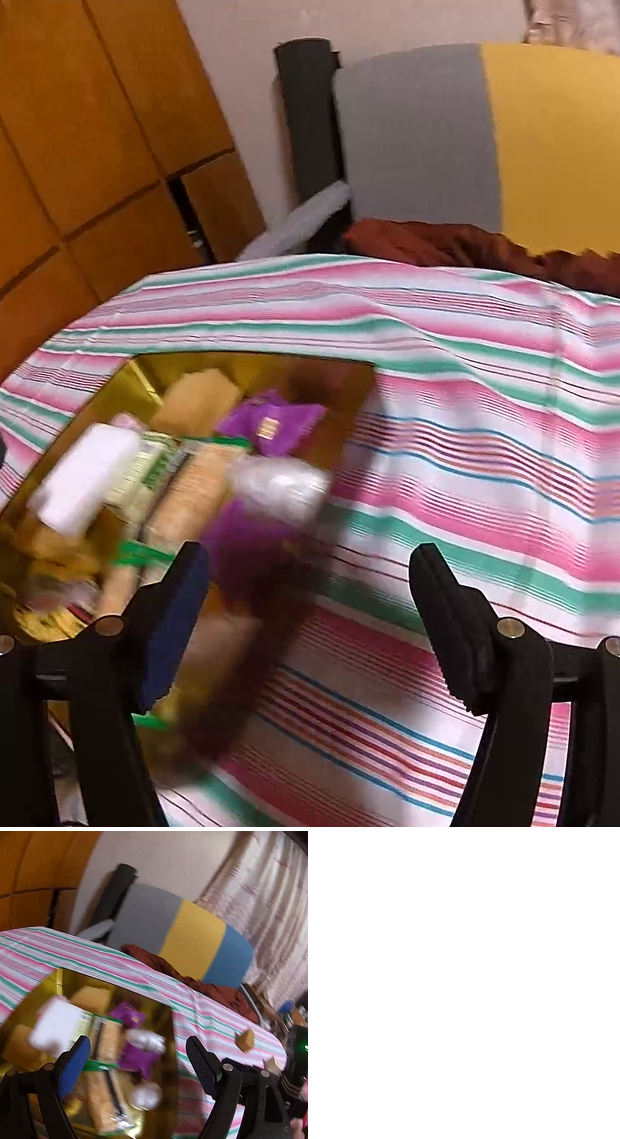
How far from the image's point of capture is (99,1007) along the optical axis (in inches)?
10.21

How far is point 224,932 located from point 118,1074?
1.123m

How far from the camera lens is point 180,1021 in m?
0.359

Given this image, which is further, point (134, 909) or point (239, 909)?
point (239, 909)

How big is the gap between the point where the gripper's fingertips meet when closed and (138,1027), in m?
0.152

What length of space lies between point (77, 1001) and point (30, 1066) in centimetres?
15.8

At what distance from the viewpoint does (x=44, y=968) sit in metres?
0.309

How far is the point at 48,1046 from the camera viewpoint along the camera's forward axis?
0.134 metres

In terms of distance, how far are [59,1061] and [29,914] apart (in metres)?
0.975

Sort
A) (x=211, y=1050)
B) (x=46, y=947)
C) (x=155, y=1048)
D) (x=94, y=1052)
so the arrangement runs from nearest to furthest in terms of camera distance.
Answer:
(x=94, y=1052), (x=155, y=1048), (x=211, y=1050), (x=46, y=947)

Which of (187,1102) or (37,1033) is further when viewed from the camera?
(187,1102)

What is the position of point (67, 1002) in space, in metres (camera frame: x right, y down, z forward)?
(-0.157, 0.029, 0.230)

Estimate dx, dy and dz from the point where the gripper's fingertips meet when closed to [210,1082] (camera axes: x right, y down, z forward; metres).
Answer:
(0.050, 0.011, -0.060)

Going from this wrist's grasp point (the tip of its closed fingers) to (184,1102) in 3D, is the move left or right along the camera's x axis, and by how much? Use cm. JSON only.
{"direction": "right", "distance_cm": 7.6}

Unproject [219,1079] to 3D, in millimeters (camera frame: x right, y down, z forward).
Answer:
(39, 52, 64)

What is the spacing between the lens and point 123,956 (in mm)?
503

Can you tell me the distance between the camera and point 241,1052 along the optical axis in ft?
1.272

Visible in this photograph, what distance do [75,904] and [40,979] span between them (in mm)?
1196

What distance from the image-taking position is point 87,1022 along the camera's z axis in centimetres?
21.9

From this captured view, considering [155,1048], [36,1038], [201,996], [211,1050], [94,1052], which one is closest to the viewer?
[36,1038]

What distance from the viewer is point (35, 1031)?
134mm

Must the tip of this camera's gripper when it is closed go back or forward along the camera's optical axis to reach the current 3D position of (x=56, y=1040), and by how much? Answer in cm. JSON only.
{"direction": "forward", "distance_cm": 2.0}

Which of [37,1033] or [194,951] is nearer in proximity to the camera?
[37,1033]

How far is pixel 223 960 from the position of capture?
1030 millimetres

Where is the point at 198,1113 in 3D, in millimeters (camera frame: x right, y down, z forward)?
(91, 230, 179)

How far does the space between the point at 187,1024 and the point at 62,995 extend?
0.314 metres

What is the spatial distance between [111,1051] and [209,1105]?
0.228 m
